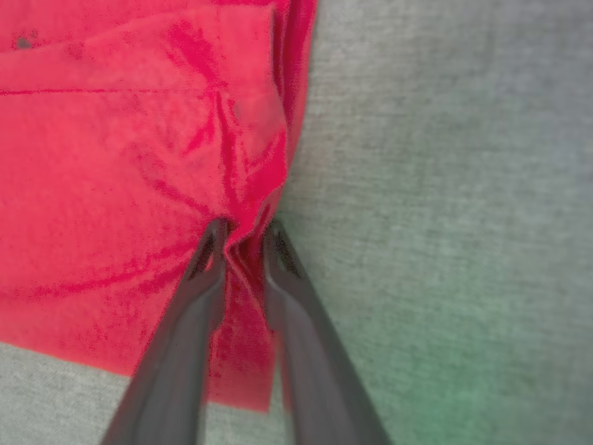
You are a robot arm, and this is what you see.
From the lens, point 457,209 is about 73 mm away.
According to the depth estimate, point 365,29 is 68 mm from the camera.
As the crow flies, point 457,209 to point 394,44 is 35 mm.
